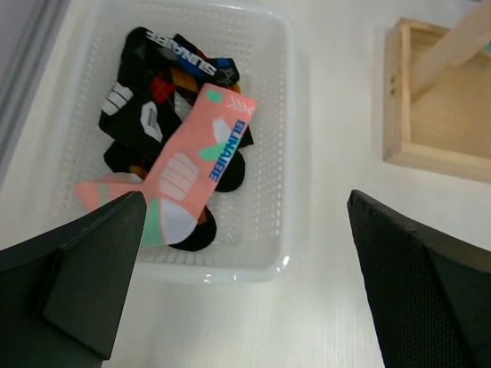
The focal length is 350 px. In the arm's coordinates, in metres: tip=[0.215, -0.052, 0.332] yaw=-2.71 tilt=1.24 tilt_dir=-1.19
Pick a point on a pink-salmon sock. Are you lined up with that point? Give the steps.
Pink-salmon sock: at (177, 187)
Spot straight below the gripper: (211, 255)
Gap right in the image ≈ -0.042 m
Gap up in the image ≈ 0.076 m
Image right, in the arm's axes = (cos(yaw), sin(yaw)) = (cos(-2.71), sin(-2.71)) = (-0.908, -0.418)
Image up, in the arm's axes = (-sin(yaw), cos(yaw)) = (0.418, -0.908)
Move = gap right · image right + gap up · image up = -0.042 · (-0.908, -0.418) + 0.076 · (0.418, -0.908) = (0.070, -0.051) m
Target = tip + move = (0.215, -0.052) + (0.070, -0.051) = (0.285, -0.103) m
Length of the move = √(0.070² + (-0.051)²) = 0.087 m
Lined up (within 0.02 m)? 0.087 ≥ 0.02, so no
